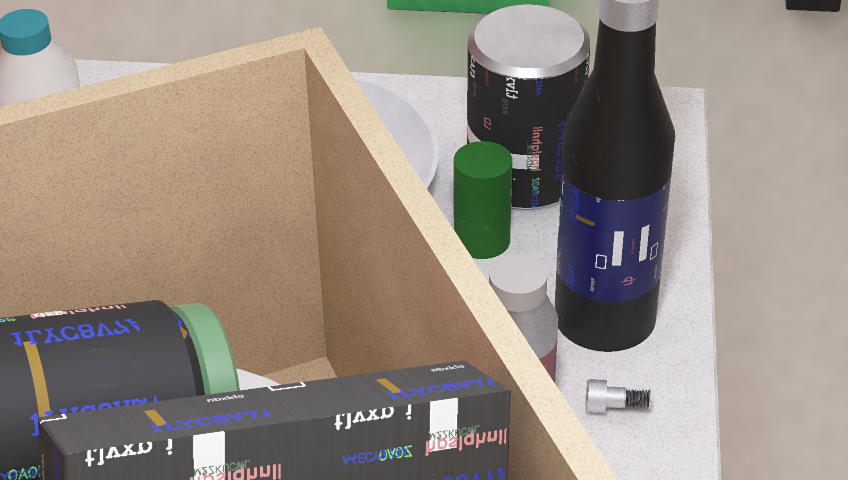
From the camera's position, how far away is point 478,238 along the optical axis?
106.9 cm

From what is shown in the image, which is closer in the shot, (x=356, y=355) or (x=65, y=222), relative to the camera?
(x=65, y=222)

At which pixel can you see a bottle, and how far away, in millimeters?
(615, 187), 937 millimeters

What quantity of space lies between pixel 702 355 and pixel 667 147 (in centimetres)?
14.4

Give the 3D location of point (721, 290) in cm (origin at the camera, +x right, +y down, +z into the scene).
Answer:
(35.5, 6.0, 211.3)

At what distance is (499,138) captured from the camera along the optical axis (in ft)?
3.531

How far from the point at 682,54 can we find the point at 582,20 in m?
0.158

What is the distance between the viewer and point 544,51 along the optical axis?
105.3 centimetres

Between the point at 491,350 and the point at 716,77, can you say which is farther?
the point at 716,77

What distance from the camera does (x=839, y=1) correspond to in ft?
8.273

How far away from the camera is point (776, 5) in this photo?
2.553 m

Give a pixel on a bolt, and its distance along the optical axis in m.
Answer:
[613, 397], 0.975 m

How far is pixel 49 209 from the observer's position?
0.871 metres

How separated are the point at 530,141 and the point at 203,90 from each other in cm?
27.1

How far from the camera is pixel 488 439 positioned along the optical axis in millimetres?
684

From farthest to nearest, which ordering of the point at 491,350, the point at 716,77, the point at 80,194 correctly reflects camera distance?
the point at 716,77 > the point at 80,194 > the point at 491,350

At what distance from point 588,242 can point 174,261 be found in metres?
0.225

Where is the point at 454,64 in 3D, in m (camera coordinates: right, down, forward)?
(0.042, -0.244, 2.457)

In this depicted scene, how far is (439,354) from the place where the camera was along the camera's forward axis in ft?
2.605
